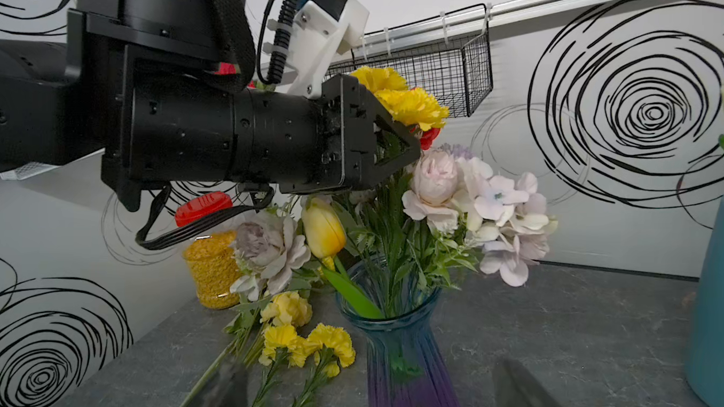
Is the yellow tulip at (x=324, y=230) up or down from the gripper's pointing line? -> down
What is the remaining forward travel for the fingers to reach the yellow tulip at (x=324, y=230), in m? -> 0.173
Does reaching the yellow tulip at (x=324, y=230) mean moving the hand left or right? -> left
